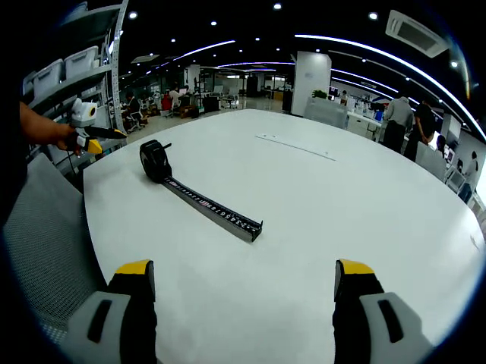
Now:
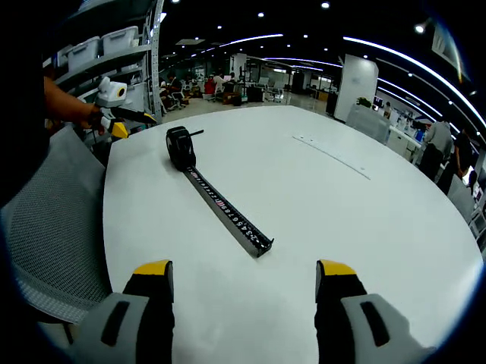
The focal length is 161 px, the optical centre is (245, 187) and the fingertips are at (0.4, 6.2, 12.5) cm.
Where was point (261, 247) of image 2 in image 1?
[253, 232]
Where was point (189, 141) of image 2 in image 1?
[163, 153]
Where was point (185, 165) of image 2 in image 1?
[162, 177]
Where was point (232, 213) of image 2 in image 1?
[219, 209]
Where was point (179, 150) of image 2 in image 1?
[155, 163]
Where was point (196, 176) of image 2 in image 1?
[175, 184]
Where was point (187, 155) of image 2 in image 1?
[163, 167]
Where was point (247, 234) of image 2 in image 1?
[238, 223]
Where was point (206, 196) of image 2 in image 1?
[189, 200]
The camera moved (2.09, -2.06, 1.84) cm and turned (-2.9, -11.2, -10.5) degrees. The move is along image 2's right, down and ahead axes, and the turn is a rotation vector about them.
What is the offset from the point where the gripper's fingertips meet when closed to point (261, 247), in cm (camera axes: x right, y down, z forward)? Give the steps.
In image 1: (253, 232)
Lens distortion: too large to triangulate
Depth by eye ≈ 18.6 cm
Right of the camera ≈ 2.0 cm
Down from the camera ≈ 7.4 cm
From the fingertips = (right, down, depth) - fingertips = (2.0, 7.4, 18.6) - (0.4, 6.2, 12.5) = (1.6, 1.2, 6.1) cm
Between the fingers? no
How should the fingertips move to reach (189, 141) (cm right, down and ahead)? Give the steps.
In image 1: (163, 153)
Lens distortion: too large to triangulate
Depth by eye ≈ 30.8 cm
Right of the camera ≈ -11.6 cm
Down from the camera ≈ -9.6 cm
From the fingertips = (right, down, depth) - fingertips = (-11.6, -9.6, 30.8) - (0.4, 6.2, 12.5) = (-12.0, -15.8, 18.3) cm
Between the fingers? no
